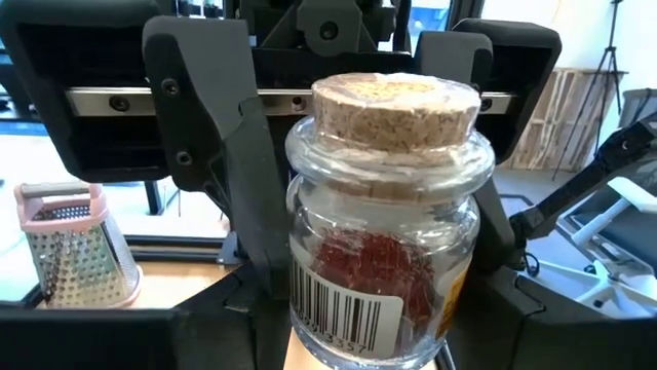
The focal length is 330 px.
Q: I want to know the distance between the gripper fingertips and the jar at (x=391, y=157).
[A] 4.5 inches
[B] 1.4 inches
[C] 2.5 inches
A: [C] 2.5 inches
